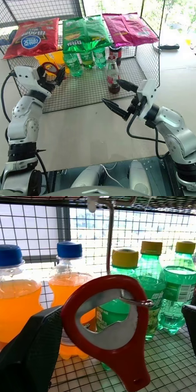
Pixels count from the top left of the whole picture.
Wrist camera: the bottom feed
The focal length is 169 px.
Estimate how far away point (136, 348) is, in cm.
9.9
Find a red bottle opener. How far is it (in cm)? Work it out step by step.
Position in the image: (114, 337)
Edge pixels: (67, 335), (145, 333)
Apparent size = √((145 − 67)² + (335 − 333)²) = 78 px
Actual size ≈ 4.3 cm
Distance = focal length × actual size ÷ apparent size = 169 × 4.3 ÷ 78 = 9.3 cm
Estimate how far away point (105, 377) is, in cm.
22.1
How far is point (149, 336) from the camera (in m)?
0.29
